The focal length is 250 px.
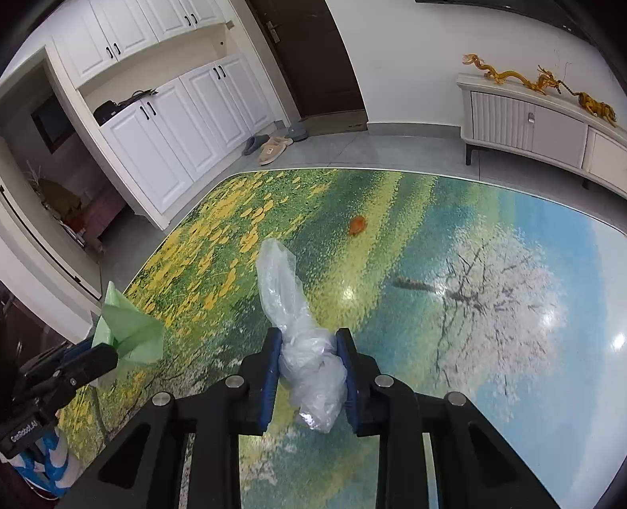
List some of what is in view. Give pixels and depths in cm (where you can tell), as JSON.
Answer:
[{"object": "small orange scrap", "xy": [357, 225], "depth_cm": 19.0}, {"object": "crumpled clear plastic bag", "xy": [300, 338]}]

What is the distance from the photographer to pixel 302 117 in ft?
7.40

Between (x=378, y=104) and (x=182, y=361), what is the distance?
5.082 ft

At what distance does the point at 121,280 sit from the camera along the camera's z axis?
140.4 cm

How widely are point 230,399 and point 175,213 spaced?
6.185 feet

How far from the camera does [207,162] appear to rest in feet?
5.71

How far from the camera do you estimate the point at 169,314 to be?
20.5cm

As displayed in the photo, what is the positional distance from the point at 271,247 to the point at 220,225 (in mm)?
169

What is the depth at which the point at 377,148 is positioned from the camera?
1280 mm

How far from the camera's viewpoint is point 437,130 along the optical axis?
3.749 ft

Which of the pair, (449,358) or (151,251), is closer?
(449,358)

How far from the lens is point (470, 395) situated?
8.8 cm

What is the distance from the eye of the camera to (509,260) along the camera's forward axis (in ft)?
0.41

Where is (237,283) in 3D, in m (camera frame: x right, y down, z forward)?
(-0.064, 0.024, 0.200)

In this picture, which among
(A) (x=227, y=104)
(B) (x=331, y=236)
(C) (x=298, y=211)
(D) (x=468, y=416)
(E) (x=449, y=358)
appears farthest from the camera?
(A) (x=227, y=104)

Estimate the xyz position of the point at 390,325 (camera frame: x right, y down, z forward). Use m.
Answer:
(0.044, 0.040, 0.132)

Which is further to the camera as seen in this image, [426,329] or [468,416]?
[426,329]

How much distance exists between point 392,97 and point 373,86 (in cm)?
12.5
